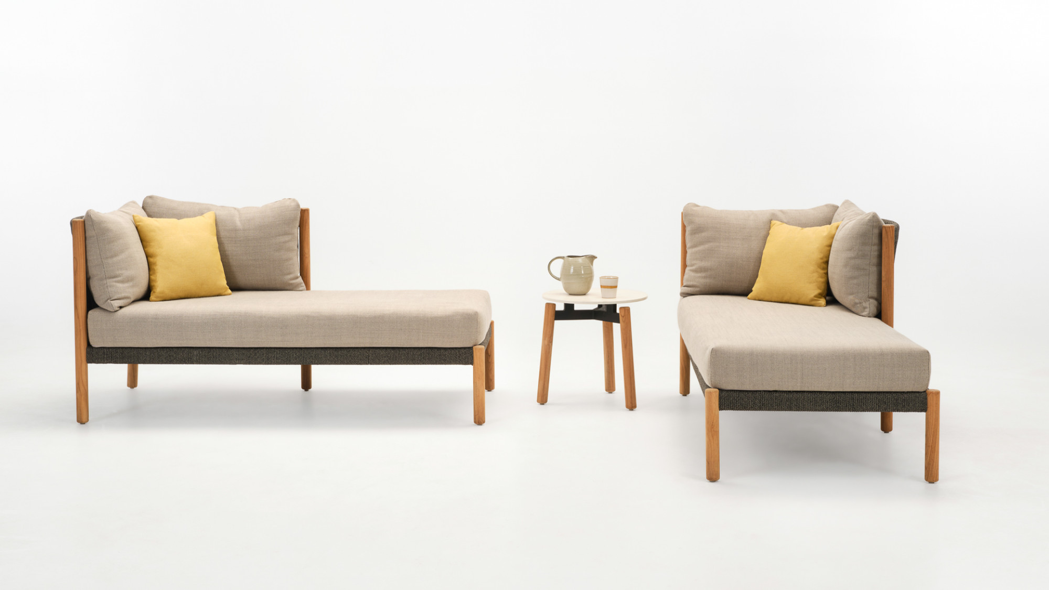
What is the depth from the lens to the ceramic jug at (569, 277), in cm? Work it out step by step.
Opposite edges: (547, 268), (593, 268)
Actual size across the view ≈ 19.9 cm
Apparent size = 593 − 547 = 46 px
Focal length ≈ 790 px
Distance from the camera = focal length × actual size ÷ apparent size = 790 × 19.9 ÷ 46 = 341.8 cm
